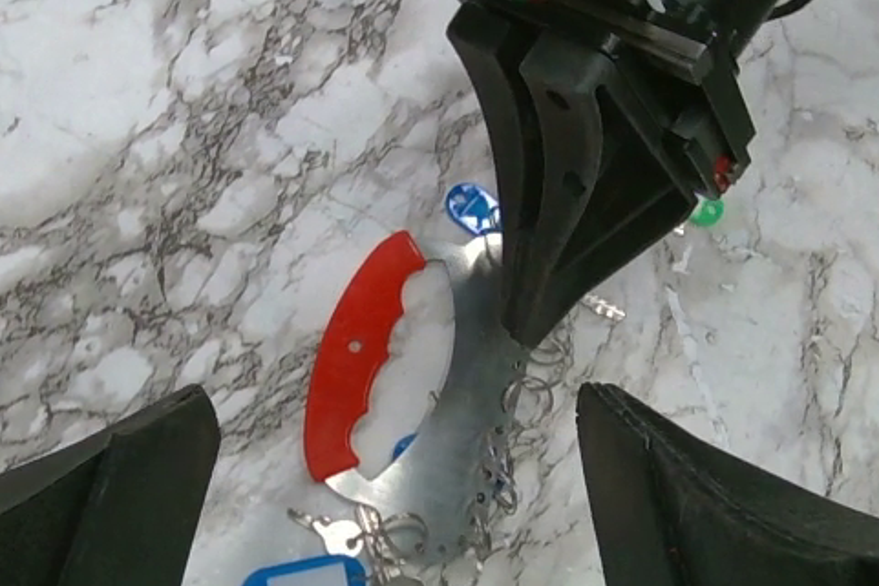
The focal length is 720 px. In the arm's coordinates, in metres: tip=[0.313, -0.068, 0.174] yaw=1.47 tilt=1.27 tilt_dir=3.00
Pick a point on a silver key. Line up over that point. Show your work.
Silver key: pixel (340, 535)
Where the gripper would land: (361, 502)
Gap right in the picture ≈ -0.008 m
Gap up in the picture ≈ -0.013 m
Picture right, in the arm's axes = (cos(yaw), sin(yaw)) = (cos(1.47), sin(1.47)) = (0.101, 0.995)
Picture up, in the arm's axes = (-sin(yaw), cos(yaw)) = (-0.995, 0.101)
Move = gap right * picture right + gap up * picture up = -0.008 * (0.101, 0.995) + (-0.013) * (-0.995, 0.101) = (0.012, -0.009) m
Goal = tip + move = (0.313, -0.068) + (0.012, -0.009) = (0.325, -0.077) m
Distance to move = sqrt(0.012^2 + (-0.009)^2) = 0.015 m
Lined up before moving (within 0.02 m)? 0.015 < 0.02, so yes
